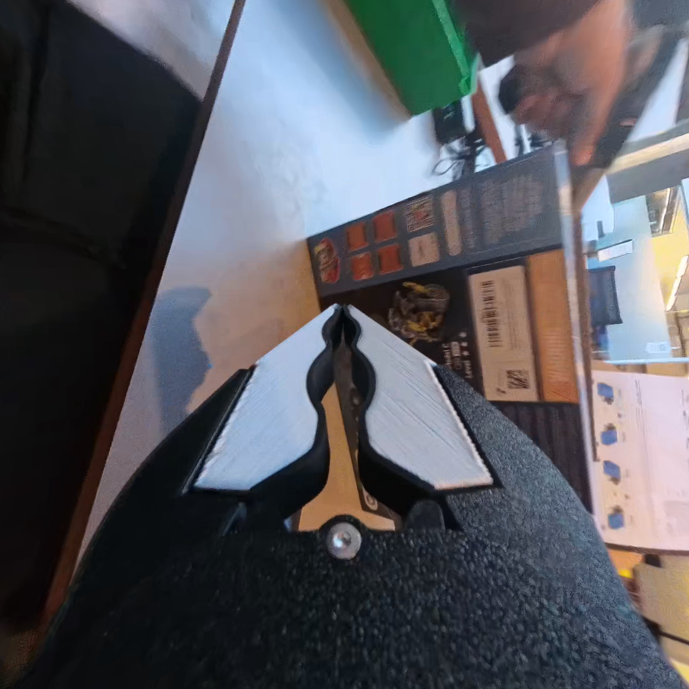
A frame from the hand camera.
Input: Depth to the green bin at [408, 38], please. Answer in centimeters. A rough figure will do.
Output: 43 cm.
Input: The table at [275, 150] from the green bin at [408, 38], distance (centimeters)? A rough figure will do.
Output: 31 cm.
Input: Is it point [325, 432] or the table at [275, 150] that's farther from the camera?
Output: The table at [275, 150].
Input: distance camera point [552, 479]
Answer in centimeters. A rough figure will do.
Output: 7 cm.
Input: Guess how far point [471, 57] is from the lens. Answer in centimeters. A rough figure will do.
Output: 51 cm.
Input: depth from camera for point [64, 586]
Answer in centimeters. A rough figure will do.
Output: 18 cm.
Input: Point [53, 215] is how far from the camera (centimeters)? A rough figure will do.
Output: 24 cm.
